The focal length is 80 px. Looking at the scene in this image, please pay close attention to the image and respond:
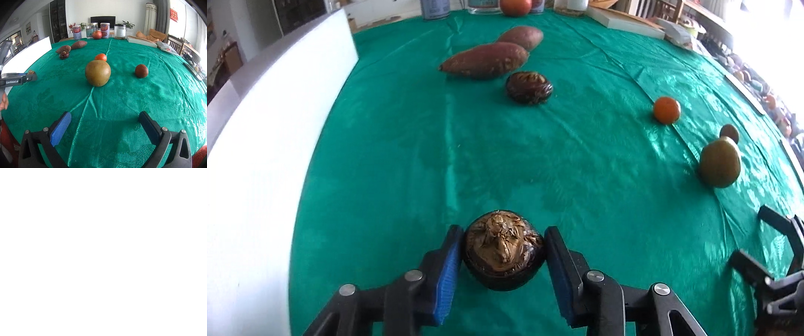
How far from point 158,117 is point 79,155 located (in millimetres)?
127

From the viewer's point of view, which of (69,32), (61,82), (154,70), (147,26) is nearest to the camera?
(61,82)

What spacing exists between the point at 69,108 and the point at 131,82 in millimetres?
129

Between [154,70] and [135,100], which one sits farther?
[154,70]

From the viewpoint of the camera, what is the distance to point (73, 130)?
3.56 inches

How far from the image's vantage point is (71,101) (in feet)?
0.416

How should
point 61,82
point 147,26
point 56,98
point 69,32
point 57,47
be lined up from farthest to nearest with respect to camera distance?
1. point 69,32
2. point 147,26
3. point 57,47
4. point 61,82
5. point 56,98

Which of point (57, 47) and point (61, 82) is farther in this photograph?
point (57, 47)

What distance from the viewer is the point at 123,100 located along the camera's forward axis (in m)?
0.127

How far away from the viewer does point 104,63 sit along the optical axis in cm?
13.2

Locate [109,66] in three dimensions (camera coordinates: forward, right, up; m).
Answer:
(0.137, 0.010, 0.030)

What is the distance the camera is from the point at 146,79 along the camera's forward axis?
0.168 metres

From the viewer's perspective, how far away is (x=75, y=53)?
0.291 meters

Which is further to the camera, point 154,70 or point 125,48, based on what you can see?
point 125,48

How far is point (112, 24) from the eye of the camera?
2212 millimetres

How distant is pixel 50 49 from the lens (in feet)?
1.375

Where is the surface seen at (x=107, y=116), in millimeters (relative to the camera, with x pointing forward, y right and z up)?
(107, 5, -46)

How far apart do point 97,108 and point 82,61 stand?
6.71 inches

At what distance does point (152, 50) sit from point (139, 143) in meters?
0.452

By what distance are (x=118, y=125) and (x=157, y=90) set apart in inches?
4.44

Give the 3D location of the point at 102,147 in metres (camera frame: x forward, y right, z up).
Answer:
(0.075, -0.001, -0.077)

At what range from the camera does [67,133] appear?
8.7cm
